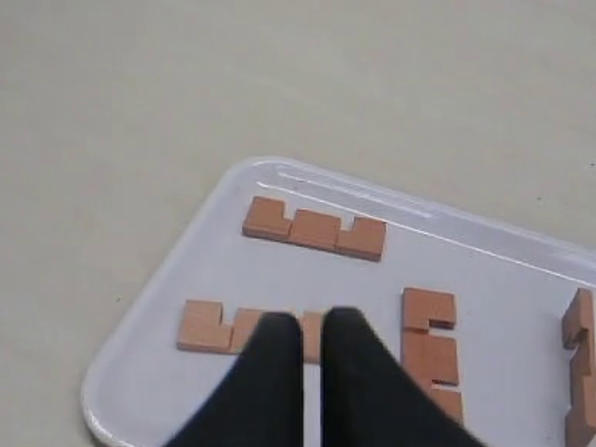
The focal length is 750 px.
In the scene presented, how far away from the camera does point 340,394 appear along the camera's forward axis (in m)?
0.092

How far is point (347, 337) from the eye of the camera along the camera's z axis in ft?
0.343

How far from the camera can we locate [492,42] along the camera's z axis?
56.3 centimetres

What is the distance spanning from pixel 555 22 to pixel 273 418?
0.576 m

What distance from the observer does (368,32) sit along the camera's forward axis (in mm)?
558

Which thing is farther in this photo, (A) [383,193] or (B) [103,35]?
(B) [103,35]

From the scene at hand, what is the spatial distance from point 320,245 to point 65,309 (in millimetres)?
132

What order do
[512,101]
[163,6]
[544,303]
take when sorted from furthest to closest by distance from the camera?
[163,6] > [512,101] > [544,303]

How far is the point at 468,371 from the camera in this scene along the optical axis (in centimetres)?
35.4

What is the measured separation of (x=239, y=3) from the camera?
1.869 feet

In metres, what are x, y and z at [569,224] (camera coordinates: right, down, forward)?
(0.153, 0.000, 0.432)

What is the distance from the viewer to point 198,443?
78 mm

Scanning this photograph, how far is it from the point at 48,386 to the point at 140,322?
4.9 cm

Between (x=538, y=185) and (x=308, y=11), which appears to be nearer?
(x=538, y=185)

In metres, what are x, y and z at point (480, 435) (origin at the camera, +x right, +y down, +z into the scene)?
(0.078, 0.091, 0.332)

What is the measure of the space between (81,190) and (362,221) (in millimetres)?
156

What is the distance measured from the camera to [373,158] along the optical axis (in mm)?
456

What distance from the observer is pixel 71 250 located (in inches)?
15.18

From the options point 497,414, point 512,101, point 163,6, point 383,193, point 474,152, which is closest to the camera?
point 497,414

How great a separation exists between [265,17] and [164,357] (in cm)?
30.7

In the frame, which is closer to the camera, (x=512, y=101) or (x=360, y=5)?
(x=512, y=101)

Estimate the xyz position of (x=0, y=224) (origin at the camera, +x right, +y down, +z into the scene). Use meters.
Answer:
(-0.155, 0.000, 0.394)

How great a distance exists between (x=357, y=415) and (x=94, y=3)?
0.527 meters
